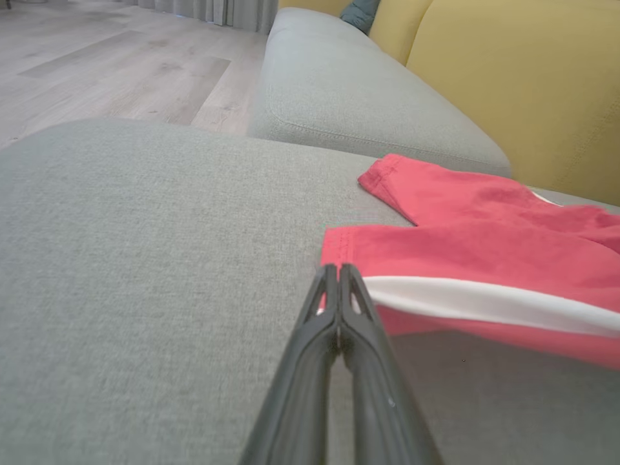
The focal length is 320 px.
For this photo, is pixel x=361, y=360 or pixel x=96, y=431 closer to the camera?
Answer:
pixel x=361, y=360
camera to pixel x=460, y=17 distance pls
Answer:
around 41.2 in
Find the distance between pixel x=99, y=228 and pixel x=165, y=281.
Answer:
around 2.8 in
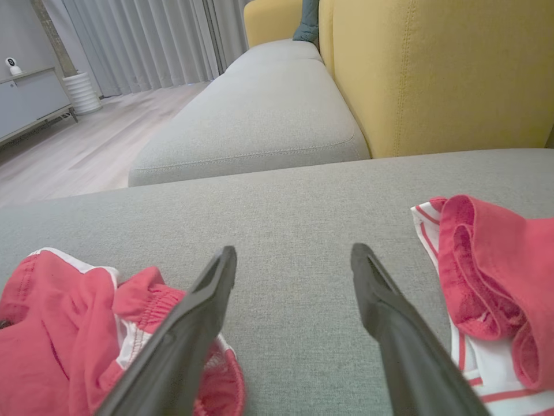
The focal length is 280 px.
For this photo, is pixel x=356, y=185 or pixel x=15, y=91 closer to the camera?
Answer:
pixel x=356, y=185
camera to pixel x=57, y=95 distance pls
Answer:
around 105.3 in
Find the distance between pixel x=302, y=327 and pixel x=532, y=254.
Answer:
around 6.8 in
